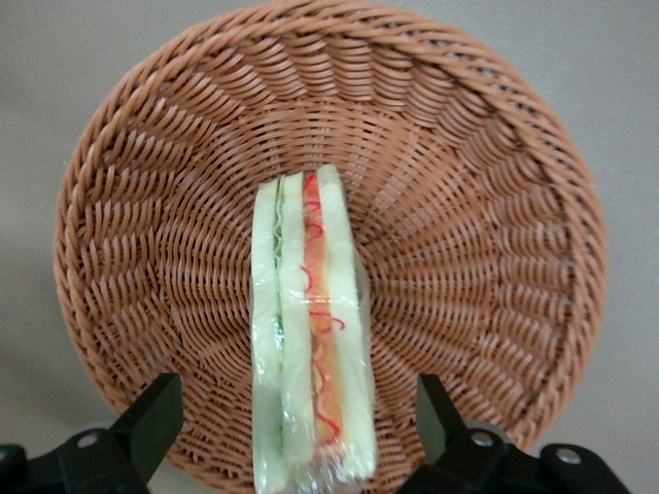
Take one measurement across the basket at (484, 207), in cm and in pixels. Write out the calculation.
Physical span ≈ 28.5 cm
Opposite edges: (55, 246), (605, 246)
Span in pixels = 605 − 55 = 550 px
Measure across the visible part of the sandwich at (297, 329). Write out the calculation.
Physical span ≈ 5.3 cm
Opposite edges: (251, 330), (367, 329)
Span in pixels = √((367 − 251)² + (330 − 329)²) = 116 px
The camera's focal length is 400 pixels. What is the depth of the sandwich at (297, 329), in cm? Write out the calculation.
Depth = focal length × physical span / span in pixels = 400 × 5.3 / 116 = 18.3 cm
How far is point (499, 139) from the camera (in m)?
0.192
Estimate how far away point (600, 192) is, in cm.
23.9
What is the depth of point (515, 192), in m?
0.211
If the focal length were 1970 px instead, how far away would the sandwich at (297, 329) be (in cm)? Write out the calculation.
Depth = focal length × physical span / span in pixels = 1970 × 5.3 / 116 = 90.0 cm
